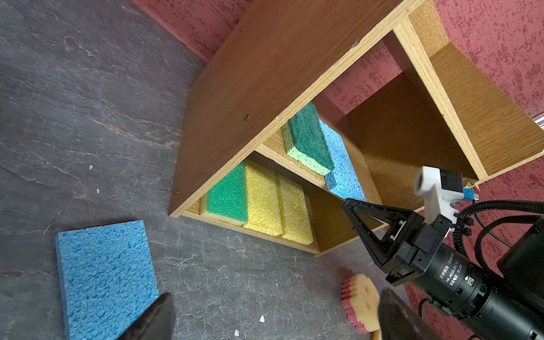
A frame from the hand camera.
hey which is further back, the spot at (x=359, y=136) or the floor blue sponge at (x=103, y=288)
the spot at (x=359, y=136)
Along the viewing direction, how far away is the spot at (x=388, y=142)?
around 47.3 cm
Say whether the spot at (x=361, y=28) is located less than 28 cm from the camera that shot this. Write 1 for yes and 0 for no.
1
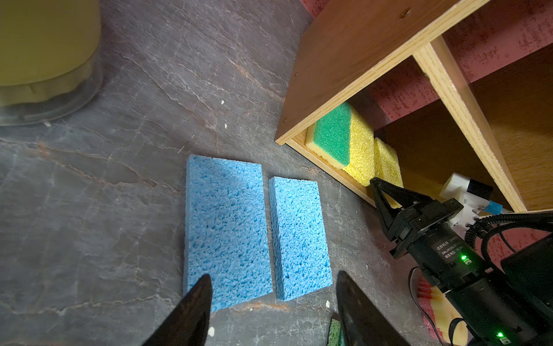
hey which is further back, the spot at (x=191, y=241) or the spot at (x=417, y=198)
the spot at (x=417, y=198)
Along the viewing direction, how far away is the blue sponge at (x=225, y=231)?
around 17.4 cm
Say whether the spot at (x=71, y=146) is located less than 7 cm from the camera that shot this. Write 1 for yes and 0 for no.
0
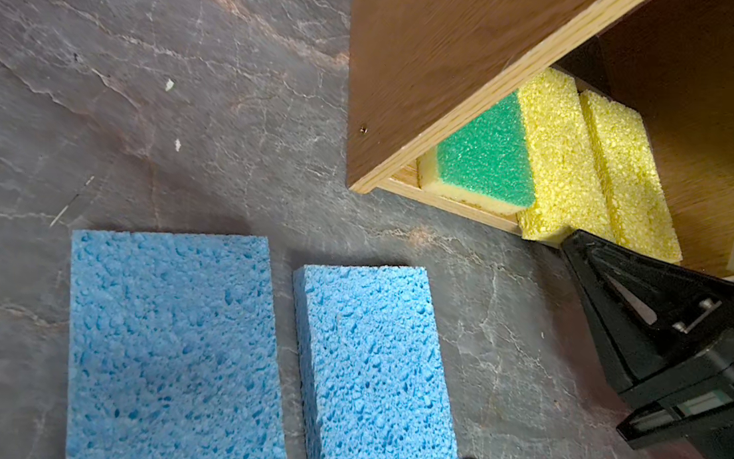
hey which is further back, the spot at (x=418, y=422) or the blue sponge at (x=177, y=372)
the spot at (x=418, y=422)
Along the viewing direction, how far away is the spot at (x=204, y=425)?
around 15.5 cm
Say whether the spot at (x=142, y=262) is located less than 27 cm from the camera that shot this. Write 1 for yes and 0 for no.
1
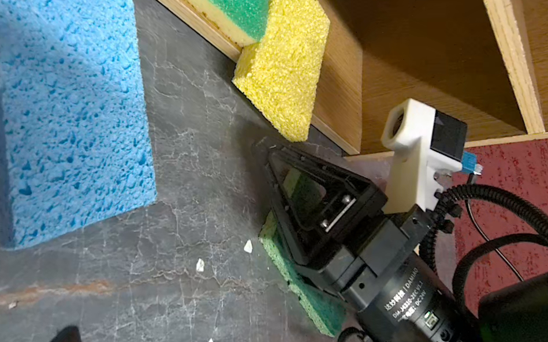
hey which is further back, the spot at (x=312, y=138) or the spot at (x=217, y=301)
the spot at (x=312, y=138)
Along the viewing direction, how far away is the spot at (x=153, y=203)?
around 21.9 cm
Say whether the spot at (x=252, y=97) is located less than 20 cm from the camera that shot this. Write 1 for yes and 0 for no.
0
